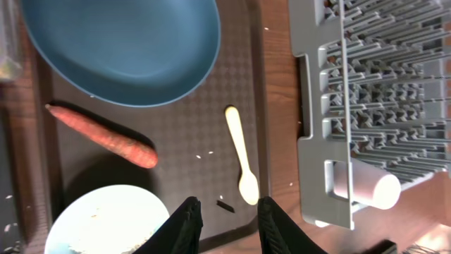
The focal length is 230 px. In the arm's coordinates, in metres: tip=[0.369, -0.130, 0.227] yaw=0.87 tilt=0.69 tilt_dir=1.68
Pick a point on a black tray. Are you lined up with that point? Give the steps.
Black tray: at (184, 125)
Going straight down, the gripper lands at: (141, 157)
Offset right in the picture ≈ 0.061 m
Offset up in the picture ≈ 0.040 m
Picture right, in the arm's axes = (cos(yaw), sin(yaw)) = (cos(0.87), sin(0.87)) = (0.645, 0.764)
Picture up, in the arm's axes = (-sin(yaw), cos(yaw)) = (-0.764, 0.645)
Move = offset right × picture right + offset up × picture up = 0.061 × (0.645, 0.764) + 0.040 × (-0.764, 0.645) = (0.009, 0.072) m
Target = tip + move = (0.369, -0.130) + (0.009, 0.072) = (0.378, -0.058) m
Length of the move = √(0.009² + 0.072²) = 0.073 m
Lined up (within 0.02 m)? 0.073 ≥ 0.02, so no
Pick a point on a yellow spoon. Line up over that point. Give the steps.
Yellow spoon: at (248, 185)
Going straight down, the gripper lands at: (141, 157)
Offset right in the picture ≈ 0.167 m
Offset up in the picture ≈ -0.054 m
Picture right, in the arm's axes = (cos(yaw), sin(yaw)) = (cos(0.87), sin(0.87)) = (0.645, 0.764)
Picture up, in the arm's axes = (-sin(yaw), cos(yaw)) = (-0.764, 0.645)
Move = offset right × picture right + offset up × picture up = 0.167 × (0.645, 0.764) + (-0.054) × (-0.764, 0.645) = (0.149, 0.093) m
Target = tip + move = (0.369, -0.130) + (0.149, 0.093) = (0.518, -0.037) m
Length of the move = √(0.149² + 0.093²) = 0.176 m
Lined up before moving (within 0.02 m)? 0.176 ≥ 0.02, so no
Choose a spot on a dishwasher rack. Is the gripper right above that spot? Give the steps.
Dishwasher rack: at (356, 46)
Going straight down, the gripper lands at: (141, 157)
Offset right in the picture ≈ 0.330 m
Offset up in the picture ≈ 0.179 m
Picture right, in the arm's axes = (cos(yaw), sin(yaw)) = (cos(0.87), sin(0.87)) = (0.645, 0.764)
Picture up, in the arm's axes = (-sin(yaw), cos(yaw)) = (-0.764, 0.645)
Move = offset right × picture right + offset up × picture up = 0.330 × (0.645, 0.764) + 0.179 × (-0.764, 0.645) = (0.076, 0.368) m
Target = tip + move = (0.369, -0.130) + (0.076, 0.368) = (0.445, 0.238) m
Length of the move = √(0.076² + 0.368²) = 0.376 m
Lined up (within 0.02 m)? 0.376 ≥ 0.02, so no
